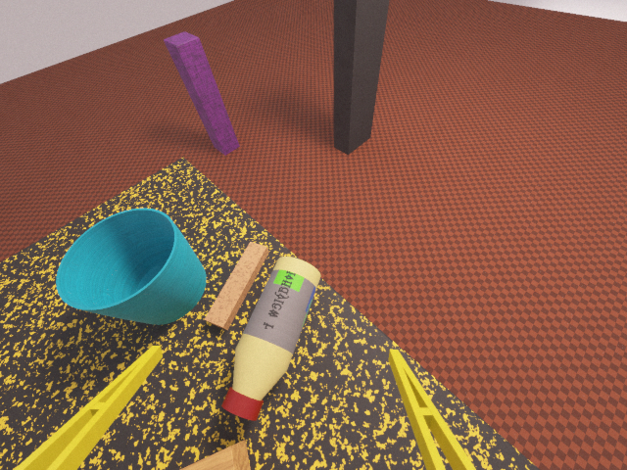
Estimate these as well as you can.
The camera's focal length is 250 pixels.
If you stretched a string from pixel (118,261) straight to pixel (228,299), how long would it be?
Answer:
Approx. 126 mm.
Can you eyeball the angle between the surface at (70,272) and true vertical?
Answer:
Approx. 4°.
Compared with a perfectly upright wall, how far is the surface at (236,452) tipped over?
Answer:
Approx. 1°.
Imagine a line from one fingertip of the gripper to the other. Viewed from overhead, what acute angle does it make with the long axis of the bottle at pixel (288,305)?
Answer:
Approx. 71°.
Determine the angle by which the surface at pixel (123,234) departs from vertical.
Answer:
Approx. 6°.
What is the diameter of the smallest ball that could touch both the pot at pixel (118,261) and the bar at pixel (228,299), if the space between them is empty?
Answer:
Approx. 23 mm.
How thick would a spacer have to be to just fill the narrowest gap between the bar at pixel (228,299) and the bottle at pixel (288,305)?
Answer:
Approx. 28 mm.
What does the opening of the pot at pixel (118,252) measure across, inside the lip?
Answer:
Approx. 96 mm.
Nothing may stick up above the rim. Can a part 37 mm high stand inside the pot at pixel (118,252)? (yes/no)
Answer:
Yes.
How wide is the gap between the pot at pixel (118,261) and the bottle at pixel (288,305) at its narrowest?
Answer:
Approx. 71 mm.
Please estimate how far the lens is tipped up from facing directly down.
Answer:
Approx. 34°.
